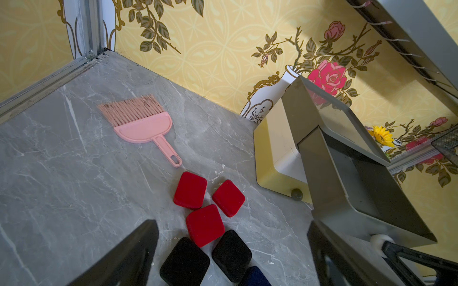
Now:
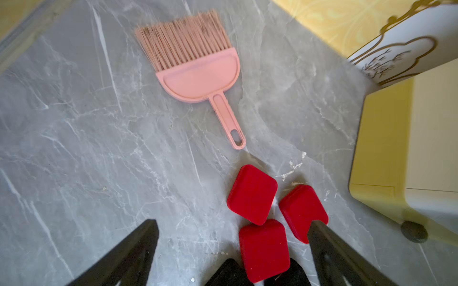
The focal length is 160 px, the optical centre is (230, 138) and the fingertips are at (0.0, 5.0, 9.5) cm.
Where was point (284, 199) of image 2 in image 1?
[214, 193]
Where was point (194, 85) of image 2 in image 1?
[141, 132]
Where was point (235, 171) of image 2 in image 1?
[177, 180]
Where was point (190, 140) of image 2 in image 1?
[141, 165]
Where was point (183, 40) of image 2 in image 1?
[132, 109]
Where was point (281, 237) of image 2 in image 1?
[215, 212]
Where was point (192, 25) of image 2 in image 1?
[137, 102]
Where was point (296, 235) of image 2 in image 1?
[227, 214]
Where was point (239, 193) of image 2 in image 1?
[180, 189]
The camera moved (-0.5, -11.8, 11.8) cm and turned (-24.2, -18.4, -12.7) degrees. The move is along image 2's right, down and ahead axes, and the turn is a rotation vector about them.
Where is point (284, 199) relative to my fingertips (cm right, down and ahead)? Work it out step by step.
Match in image 1: (214, 193)
Lens distortion: small
Without the rotation = (214, 193) rotated by (24.2, 18.4, 12.7) degrees = (262, 125)
Disparity in y = 125 − 199 = -74 px
Pixels from centre = 125 − 138 = -13 px
Depth = (focal length × move down − pixels from centre × move ahead) ÷ disparity = (160 × (-11.8) − (-13) × 11.8) ÷ (-74) = (-1888 − (-153.4)) ÷ (-74) = -1734.6 ÷ (-74) = 23.4 cm
Right of the camera ≈ 7.9 cm
Down from the camera ≈ 8.4 cm
From the fingertips = (right, down, depth) − fingertips = (7.9, 8.4, 23.4) − (0.0, 5.0, 9.5) = (7.9, 3.4, 13.9) cm
Would the fingertips close on that exact spot? no
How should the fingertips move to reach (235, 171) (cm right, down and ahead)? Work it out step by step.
Match in image 1: (177, 180)
Lens distortion: small
Without the rotation = (177, 180) rotated by (24.2, 18.4, 12.7) degrees = (231, 104)
Disparity in y = 104 − 171 = -67 px
Pixels from centre = 104 − 138 = -34 px
Depth = (focal length × move down − pixels from centre × move ahead) ÷ disparity = (160 × (-11.8) − (-34) × 11.8) ÷ (-67) = (-1888 − (-401.2)) ÷ (-67) = -1486.8 ÷ (-67) = 22.2 cm
Right of the camera ≈ 0.7 cm
Down from the camera ≈ 4.3 cm
From the fingertips = (right, down, depth) − fingertips = (0.7, 4.3, 22.2) − (0.0, 5.0, 9.5) = (0.7, -0.7, 12.7) cm
Would the fingertips close on that exact spot? no
